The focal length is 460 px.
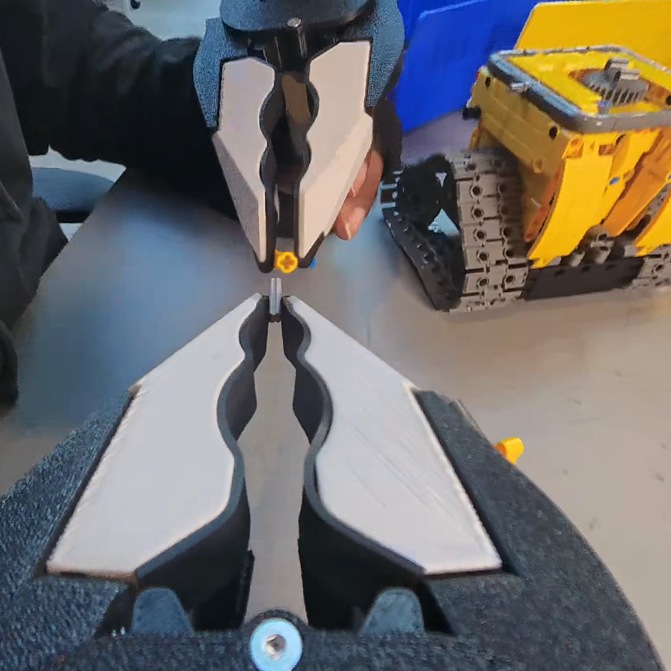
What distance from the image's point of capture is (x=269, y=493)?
0.202 meters

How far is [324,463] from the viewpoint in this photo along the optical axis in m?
0.079

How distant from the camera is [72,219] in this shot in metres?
0.449

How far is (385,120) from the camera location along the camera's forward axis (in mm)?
210

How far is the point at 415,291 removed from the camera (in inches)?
12.13

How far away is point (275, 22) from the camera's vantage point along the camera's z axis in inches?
8.10

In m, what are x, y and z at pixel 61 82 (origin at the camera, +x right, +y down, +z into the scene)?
(-0.209, -0.191, 0.334)

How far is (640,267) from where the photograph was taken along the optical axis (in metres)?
0.296

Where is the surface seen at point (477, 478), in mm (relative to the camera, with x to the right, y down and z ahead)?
(23, 24, 79)

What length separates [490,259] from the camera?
0.873 ft

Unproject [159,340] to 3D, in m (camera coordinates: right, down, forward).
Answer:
(-0.101, 0.004, 0.255)

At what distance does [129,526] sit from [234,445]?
2.3cm

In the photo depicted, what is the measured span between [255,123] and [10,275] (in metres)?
0.156

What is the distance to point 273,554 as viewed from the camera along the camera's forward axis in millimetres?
185
